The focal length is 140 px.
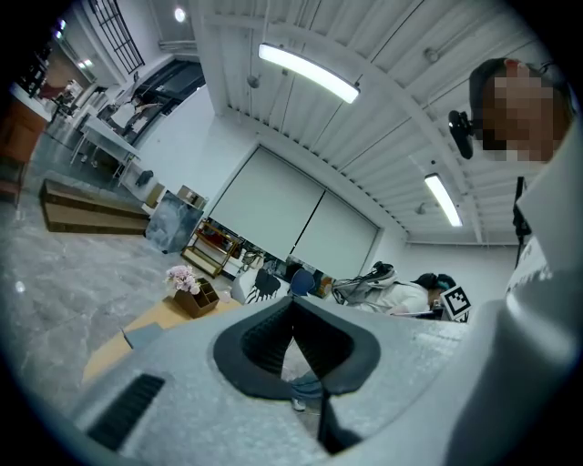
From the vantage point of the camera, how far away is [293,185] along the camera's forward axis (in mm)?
2865

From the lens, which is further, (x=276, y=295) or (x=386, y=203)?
(x=386, y=203)

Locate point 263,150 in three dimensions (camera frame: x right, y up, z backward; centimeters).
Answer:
(-61.4, 171.8, -278.5)

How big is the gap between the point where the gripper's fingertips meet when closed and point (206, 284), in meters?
0.835

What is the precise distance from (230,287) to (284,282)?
1.045 m

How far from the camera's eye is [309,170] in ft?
9.164

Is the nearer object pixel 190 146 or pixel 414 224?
pixel 190 146

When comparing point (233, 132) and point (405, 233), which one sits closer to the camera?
point (233, 132)

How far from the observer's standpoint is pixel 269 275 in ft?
7.573

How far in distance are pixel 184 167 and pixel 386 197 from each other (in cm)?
425.6

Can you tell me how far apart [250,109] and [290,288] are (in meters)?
3.674

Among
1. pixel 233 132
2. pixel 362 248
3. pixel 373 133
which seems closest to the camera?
pixel 373 133

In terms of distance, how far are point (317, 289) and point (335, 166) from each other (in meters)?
2.738

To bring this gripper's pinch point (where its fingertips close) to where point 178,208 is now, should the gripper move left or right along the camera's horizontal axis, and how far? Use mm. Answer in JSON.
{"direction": "left", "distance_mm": 1645}

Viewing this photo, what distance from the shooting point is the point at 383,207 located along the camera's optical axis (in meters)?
2.952

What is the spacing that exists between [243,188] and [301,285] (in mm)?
2227

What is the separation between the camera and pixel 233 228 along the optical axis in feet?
8.319

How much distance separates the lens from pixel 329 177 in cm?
275.7

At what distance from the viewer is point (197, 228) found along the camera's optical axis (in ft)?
7.168

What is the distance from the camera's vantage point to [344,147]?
6.915 ft

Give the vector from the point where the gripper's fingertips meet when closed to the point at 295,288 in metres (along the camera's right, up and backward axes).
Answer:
(0.072, -1.099, -2.317)

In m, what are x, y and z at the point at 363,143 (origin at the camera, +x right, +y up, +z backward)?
(1.128, 1.329, -1.811)

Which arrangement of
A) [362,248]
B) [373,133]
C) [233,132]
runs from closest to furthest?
[373,133] → [233,132] → [362,248]

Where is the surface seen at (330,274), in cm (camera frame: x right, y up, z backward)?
(86.9, -105.0, -290.3)

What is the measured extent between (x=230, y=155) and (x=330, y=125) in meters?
1.941

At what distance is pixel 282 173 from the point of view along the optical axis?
2833 millimetres

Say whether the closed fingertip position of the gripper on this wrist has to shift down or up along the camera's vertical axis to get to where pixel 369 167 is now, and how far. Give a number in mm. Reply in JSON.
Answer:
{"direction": "up", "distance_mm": 1147}
